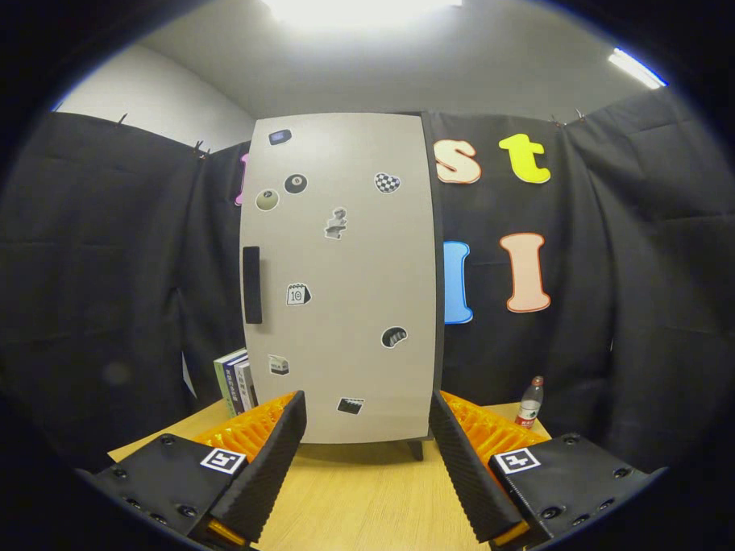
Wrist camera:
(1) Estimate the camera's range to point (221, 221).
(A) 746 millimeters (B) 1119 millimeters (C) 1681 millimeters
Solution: (B)
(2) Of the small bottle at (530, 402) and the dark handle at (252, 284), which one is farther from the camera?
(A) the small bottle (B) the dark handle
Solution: (A)
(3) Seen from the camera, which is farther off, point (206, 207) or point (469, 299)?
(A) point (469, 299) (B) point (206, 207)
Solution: (B)
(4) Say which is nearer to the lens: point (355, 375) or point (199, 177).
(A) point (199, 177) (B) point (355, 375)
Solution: (B)
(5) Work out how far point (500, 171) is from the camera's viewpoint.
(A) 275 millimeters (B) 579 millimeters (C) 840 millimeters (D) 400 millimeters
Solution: (C)
